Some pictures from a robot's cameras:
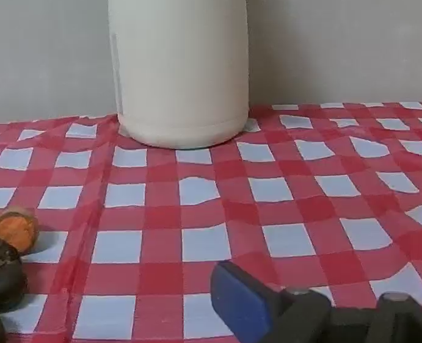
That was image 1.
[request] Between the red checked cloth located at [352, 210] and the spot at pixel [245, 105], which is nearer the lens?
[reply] the red checked cloth located at [352, 210]
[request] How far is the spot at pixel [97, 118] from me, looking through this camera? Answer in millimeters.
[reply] 472 millimetres
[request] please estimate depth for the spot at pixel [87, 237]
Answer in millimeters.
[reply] 289 millimetres
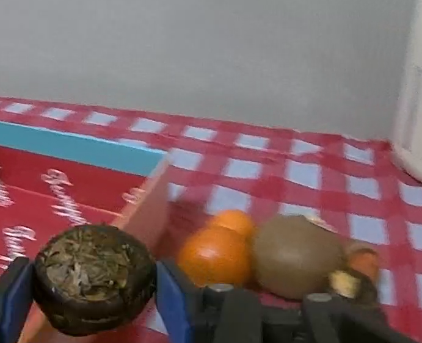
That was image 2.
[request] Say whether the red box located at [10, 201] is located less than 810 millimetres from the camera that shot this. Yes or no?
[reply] yes
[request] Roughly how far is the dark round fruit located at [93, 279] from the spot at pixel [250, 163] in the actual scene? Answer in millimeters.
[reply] 306 millimetres
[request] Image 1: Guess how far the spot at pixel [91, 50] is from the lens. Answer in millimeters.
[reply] 489 millimetres
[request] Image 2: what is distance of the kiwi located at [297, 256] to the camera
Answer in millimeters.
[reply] 251 millimetres
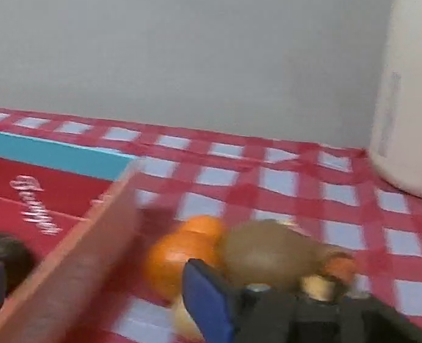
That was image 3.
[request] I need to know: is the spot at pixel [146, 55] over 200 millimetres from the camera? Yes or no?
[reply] yes
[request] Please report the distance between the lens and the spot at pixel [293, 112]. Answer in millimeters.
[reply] 518 millimetres
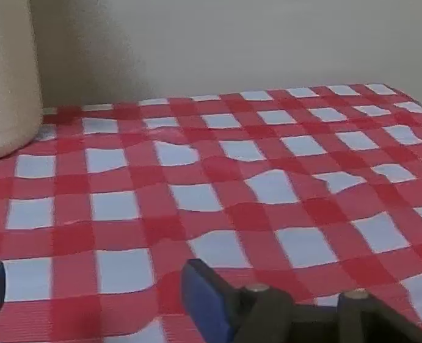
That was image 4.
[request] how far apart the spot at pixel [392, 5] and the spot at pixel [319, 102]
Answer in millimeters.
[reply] 185 millimetres
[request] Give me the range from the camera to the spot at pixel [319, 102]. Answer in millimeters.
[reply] 472 millimetres
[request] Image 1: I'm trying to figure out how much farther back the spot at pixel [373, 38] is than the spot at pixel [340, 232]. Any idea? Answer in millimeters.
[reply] 216 millimetres
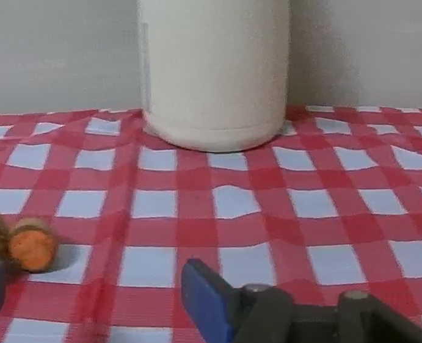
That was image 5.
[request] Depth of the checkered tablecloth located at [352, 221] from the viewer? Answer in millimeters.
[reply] 295 millimetres
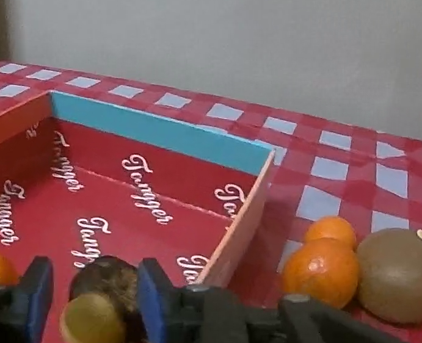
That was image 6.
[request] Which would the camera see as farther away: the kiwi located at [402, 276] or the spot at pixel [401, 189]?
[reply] the spot at pixel [401, 189]
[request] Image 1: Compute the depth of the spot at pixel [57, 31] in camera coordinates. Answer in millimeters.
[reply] 474 millimetres
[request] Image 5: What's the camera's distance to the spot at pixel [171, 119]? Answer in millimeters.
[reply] 369 millimetres
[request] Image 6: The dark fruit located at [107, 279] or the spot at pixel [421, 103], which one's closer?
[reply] the dark fruit located at [107, 279]
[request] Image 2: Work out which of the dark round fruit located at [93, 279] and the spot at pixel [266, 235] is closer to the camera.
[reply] the dark round fruit located at [93, 279]
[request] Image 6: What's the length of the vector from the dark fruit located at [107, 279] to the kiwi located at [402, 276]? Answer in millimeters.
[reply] 149 millimetres
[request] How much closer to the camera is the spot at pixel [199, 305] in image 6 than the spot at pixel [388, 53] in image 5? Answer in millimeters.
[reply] 380 millimetres
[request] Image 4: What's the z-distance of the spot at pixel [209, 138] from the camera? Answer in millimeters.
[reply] 385 millimetres
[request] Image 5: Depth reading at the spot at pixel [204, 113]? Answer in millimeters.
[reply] 357 millimetres
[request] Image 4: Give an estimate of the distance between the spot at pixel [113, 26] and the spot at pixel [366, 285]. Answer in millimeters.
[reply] 342 millimetres
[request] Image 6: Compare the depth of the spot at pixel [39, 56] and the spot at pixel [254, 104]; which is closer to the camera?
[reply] the spot at pixel [254, 104]
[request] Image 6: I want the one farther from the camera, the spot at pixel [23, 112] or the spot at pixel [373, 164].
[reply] the spot at pixel [373, 164]
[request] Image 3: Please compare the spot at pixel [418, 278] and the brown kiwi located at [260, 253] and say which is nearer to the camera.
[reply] the brown kiwi located at [260, 253]
